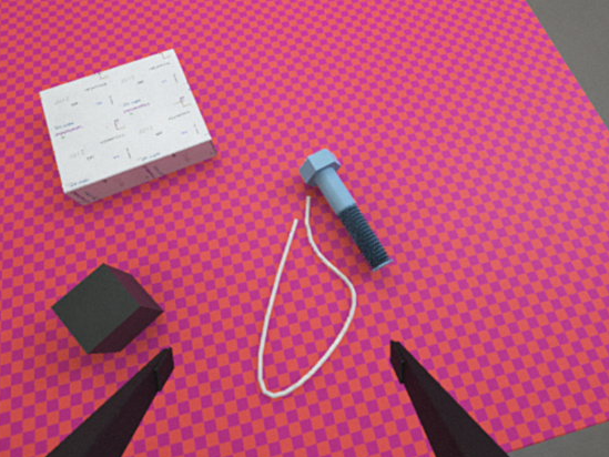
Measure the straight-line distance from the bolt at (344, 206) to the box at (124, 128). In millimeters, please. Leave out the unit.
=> 205
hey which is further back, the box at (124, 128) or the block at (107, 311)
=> box
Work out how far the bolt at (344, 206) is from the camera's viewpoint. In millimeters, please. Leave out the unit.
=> 276
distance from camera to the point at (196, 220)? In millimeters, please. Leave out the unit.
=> 295
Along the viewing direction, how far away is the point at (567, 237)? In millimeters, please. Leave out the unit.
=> 298
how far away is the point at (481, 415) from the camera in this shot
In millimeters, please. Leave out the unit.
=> 250
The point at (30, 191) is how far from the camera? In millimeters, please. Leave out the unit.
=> 300
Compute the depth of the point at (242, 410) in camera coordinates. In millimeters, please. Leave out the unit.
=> 247
